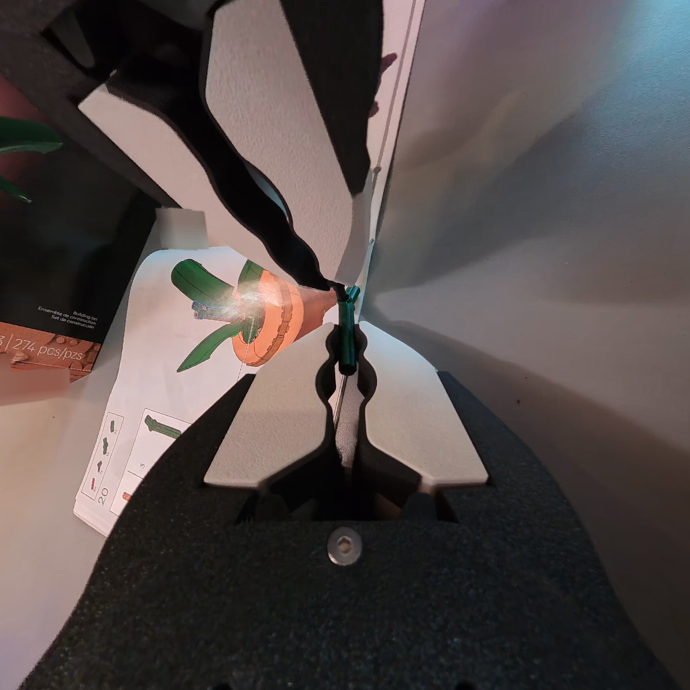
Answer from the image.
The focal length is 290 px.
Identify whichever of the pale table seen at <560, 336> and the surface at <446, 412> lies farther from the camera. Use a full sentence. Of the pale table seen at <560, 336> and the surface at <446, 412>, the one sitting further away is the pale table seen at <560, 336>.
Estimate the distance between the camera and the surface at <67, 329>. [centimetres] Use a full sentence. In camera coordinates, the surface at <67, 329> has a depth of 21.4 centimeters.
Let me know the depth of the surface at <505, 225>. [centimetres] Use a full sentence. From the lens, the surface at <505, 225> is about 13.3 centimeters away.
